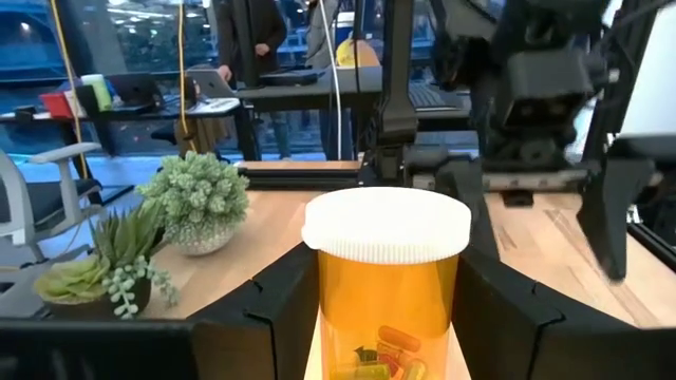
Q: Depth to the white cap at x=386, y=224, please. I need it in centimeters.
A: About 8.6 cm from the camera.
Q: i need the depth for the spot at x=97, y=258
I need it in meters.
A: Around 0.370 m.
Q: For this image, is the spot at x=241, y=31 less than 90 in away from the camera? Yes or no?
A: Yes
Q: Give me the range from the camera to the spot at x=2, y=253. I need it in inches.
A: That's 79.4 in.
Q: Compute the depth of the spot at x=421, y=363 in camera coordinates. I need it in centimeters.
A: I'd say 8.6 cm.
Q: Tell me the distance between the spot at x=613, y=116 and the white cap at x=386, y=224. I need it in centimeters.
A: My estimate is 65.6 cm.
